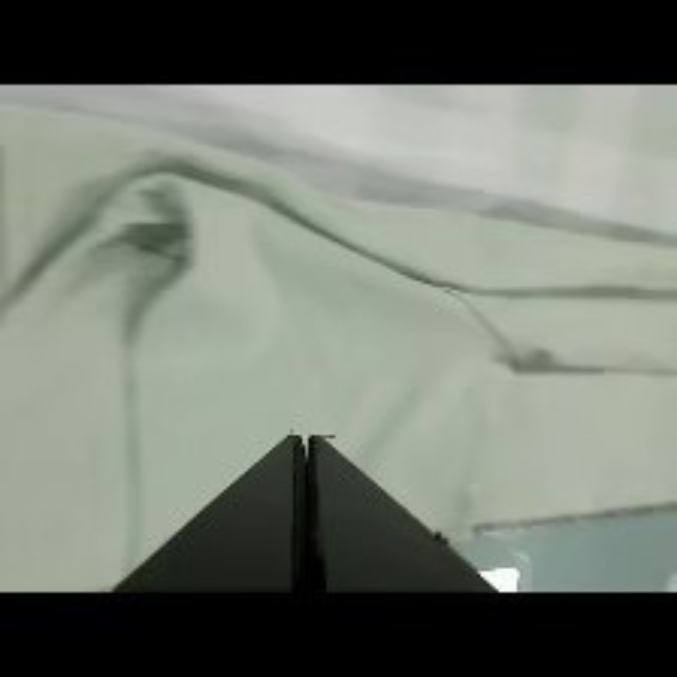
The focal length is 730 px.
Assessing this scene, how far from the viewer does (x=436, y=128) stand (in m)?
0.321

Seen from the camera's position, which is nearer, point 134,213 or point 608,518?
point 134,213

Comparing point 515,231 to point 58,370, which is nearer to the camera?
point 58,370

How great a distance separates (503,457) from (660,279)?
0.450 feet

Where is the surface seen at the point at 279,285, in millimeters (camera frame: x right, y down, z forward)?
(-15, -27, 306)

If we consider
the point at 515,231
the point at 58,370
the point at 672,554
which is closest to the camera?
the point at 58,370

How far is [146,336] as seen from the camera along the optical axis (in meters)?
0.286

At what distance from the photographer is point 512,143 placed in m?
0.341

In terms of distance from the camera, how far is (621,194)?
1.245ft

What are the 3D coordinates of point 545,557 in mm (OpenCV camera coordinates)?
(134, 121, 422)

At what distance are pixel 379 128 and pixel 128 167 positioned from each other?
0.107m

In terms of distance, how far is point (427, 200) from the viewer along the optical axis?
1.077ft

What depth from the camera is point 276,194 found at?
29.7 cm

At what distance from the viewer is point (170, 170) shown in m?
0.278

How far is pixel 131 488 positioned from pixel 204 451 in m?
0.033

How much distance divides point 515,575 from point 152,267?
0.897 ft

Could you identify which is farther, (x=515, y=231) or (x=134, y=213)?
(x=515, y=231)

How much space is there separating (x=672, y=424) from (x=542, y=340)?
128 mm

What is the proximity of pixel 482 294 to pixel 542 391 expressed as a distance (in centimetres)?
7.2

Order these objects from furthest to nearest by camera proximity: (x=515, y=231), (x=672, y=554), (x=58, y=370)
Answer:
(x=672, y=554), (x=515, y=231), (x=58, y=370)

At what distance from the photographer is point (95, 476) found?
28.8 centimetres

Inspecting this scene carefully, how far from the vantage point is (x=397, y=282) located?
1.089 feet

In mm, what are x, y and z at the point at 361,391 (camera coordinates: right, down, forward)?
(21, 19, 336)
